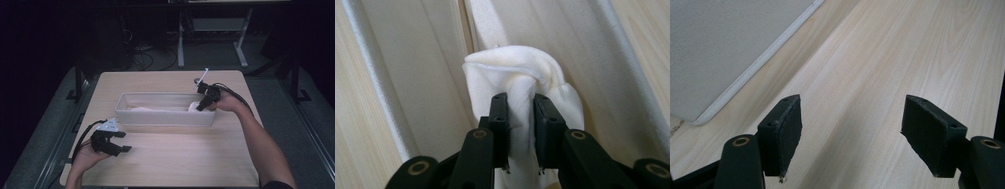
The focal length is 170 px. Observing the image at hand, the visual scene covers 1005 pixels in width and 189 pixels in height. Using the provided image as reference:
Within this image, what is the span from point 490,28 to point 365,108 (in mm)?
158

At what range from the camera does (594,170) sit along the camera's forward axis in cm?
5.0

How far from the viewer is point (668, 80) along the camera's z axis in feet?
0.523

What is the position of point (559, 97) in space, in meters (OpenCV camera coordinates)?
(0.037, 0.002, 0.112)

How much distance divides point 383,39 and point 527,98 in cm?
8.0

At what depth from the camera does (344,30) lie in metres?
0.188

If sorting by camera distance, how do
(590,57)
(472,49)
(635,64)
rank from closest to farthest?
(635,64) < (590,57) < (472,49)

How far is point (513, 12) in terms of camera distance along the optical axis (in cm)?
16.3

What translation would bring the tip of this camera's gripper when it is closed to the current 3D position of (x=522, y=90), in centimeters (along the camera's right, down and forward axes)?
(0.2, -0.9, -1.8)

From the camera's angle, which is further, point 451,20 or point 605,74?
point 451,20

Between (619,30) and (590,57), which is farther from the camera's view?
(590,57)

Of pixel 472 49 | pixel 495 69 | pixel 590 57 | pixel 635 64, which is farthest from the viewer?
pixel 472 49

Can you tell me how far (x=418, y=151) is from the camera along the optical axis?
7.0 centimetres

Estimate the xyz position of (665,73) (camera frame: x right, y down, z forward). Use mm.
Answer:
(153, -19, 160)

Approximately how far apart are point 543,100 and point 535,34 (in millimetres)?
92

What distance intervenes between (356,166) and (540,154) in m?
0.209

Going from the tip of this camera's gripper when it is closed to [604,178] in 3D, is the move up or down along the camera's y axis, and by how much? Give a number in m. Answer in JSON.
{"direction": "down", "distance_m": 0.017}

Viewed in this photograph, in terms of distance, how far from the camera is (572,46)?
0.105 meters

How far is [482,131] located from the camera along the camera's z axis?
0.232 feet

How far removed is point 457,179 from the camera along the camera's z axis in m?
0.048

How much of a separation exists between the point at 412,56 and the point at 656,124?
128mm

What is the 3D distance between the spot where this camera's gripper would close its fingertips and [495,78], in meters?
0.022

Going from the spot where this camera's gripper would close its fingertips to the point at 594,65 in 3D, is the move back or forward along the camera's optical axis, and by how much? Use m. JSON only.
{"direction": "back", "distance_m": 0.023}

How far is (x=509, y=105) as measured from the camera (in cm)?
9.5

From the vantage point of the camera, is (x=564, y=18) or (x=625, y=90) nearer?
(x=625, y=90)

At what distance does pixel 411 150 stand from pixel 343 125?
0.588 feet

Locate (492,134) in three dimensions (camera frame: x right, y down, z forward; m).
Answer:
(-0.004, 0.016, 0.069)
